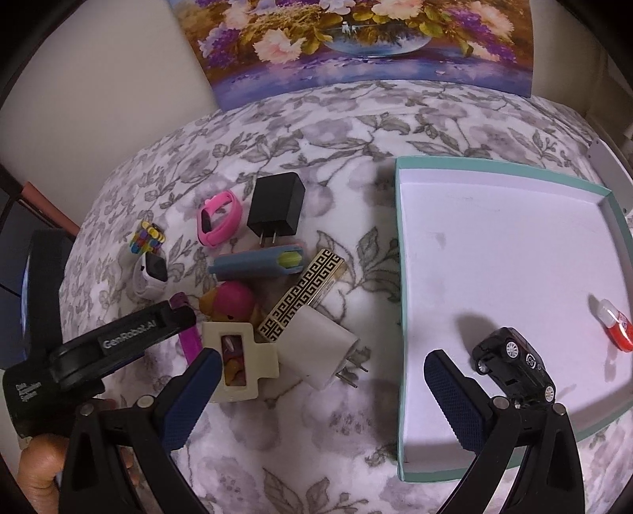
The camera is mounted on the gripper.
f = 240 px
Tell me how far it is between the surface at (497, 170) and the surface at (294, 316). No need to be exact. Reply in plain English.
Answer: I'd say 22 cm.
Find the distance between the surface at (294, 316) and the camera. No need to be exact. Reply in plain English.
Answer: About 15 cm from the camera.
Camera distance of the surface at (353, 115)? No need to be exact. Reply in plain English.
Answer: 26 cm.
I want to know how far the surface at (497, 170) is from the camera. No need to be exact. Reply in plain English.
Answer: It's roughly 16 cm from the lens.
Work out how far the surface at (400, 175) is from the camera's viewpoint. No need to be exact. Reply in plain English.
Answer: 19 cm or so.
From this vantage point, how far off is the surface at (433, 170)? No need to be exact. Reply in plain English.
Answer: Approximately 18 cm.
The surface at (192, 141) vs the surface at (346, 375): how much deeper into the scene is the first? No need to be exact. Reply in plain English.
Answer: Something like 20 cm.
